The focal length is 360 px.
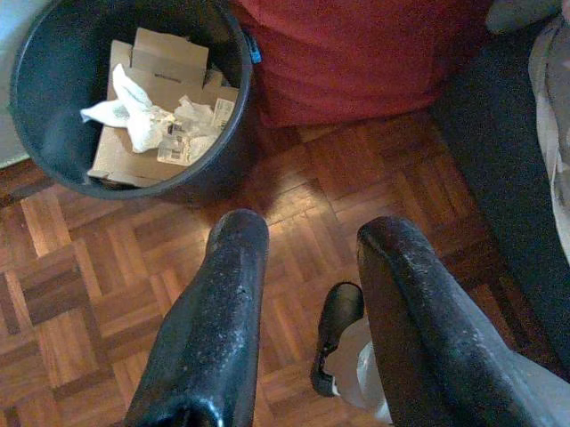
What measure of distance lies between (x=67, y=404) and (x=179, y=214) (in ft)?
1.34

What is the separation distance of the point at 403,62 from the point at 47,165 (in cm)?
49.9

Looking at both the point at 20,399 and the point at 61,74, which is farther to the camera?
the point at 20,399

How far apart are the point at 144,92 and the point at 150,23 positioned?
0.317 feet

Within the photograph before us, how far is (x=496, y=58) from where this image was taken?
0.46 m

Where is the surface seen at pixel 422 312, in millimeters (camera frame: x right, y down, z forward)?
(24, 18, 63)

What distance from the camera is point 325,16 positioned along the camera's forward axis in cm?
42.5

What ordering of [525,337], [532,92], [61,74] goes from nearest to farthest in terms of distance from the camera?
[532,92]
[61,74]
[525,337]

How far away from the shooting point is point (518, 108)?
0.45 meters

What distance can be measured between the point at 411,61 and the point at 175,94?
36.2 centimetres

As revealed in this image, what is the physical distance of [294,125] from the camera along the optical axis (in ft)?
2.27

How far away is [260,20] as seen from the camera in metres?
0.43

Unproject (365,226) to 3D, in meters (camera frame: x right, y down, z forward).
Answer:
(0.022, 0.004, 0.100)

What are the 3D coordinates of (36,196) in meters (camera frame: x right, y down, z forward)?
(-0.500, -0.033, 0.718)

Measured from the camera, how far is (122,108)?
54.6 centimetres

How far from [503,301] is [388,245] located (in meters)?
0.67

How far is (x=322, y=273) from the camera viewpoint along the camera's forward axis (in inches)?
25.79

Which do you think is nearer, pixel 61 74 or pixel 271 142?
pixel 61 74

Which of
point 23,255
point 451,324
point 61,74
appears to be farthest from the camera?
point 23,255

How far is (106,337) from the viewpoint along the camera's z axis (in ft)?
2.21

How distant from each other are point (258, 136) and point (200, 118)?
157 mm

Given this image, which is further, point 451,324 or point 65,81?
point 65,81

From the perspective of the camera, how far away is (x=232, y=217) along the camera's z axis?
0.313ft
